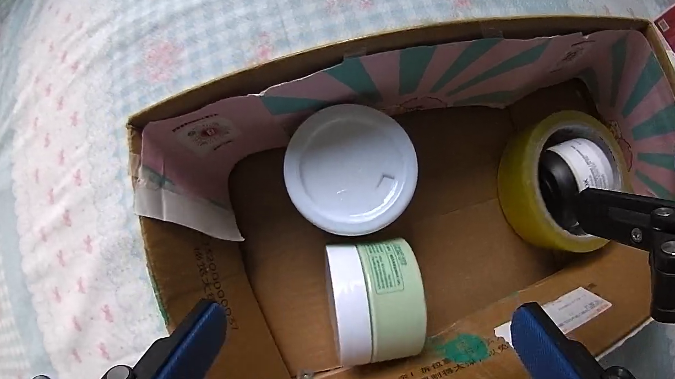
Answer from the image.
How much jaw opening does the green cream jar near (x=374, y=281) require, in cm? It measures about 4.4 centimeters.
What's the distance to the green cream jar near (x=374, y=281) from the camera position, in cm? Around 15.3 centimeters.
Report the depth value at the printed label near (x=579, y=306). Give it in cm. About 16.1 centimeters from the camera.
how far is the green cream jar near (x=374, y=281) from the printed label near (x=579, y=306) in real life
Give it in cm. Roughly 12.0 centimeters.
